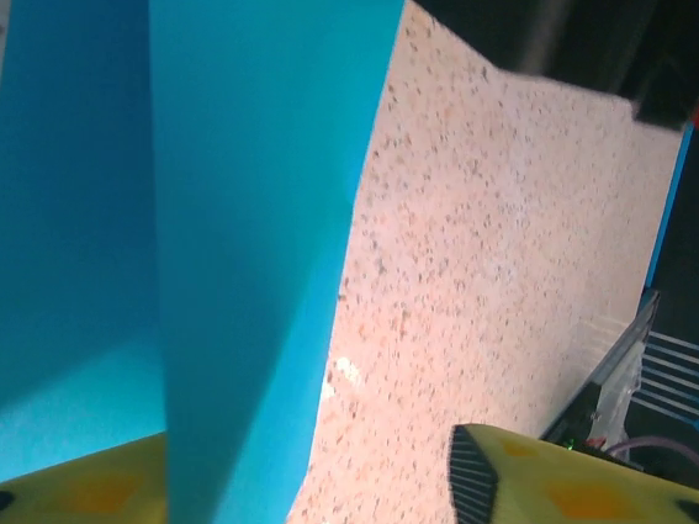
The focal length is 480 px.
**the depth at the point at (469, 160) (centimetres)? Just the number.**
19.8

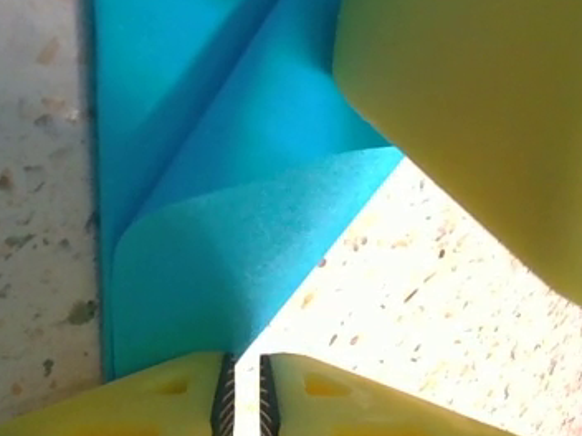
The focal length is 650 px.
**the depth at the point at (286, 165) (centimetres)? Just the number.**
8.8

